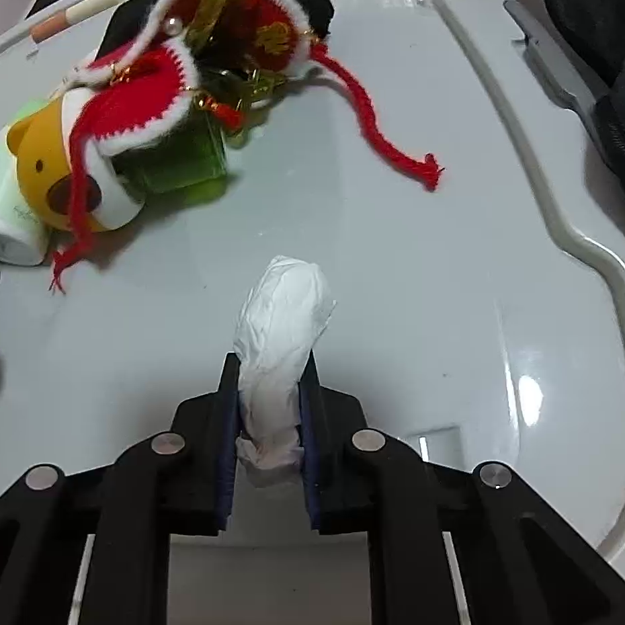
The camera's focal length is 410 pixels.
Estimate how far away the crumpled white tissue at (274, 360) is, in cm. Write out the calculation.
Real size ≈ 5.7 cm
Edge pixels: (251, 468), (297, 259)
Size in the image = √((297 - 251)² + (468 - 259)²) = 214 px
Distance = focal length · real size / size in the image = 410 · 5.7 / 214 = 10.9 cm
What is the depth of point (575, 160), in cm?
12.3
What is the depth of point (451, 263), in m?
0.131
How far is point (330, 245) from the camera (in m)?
0.145
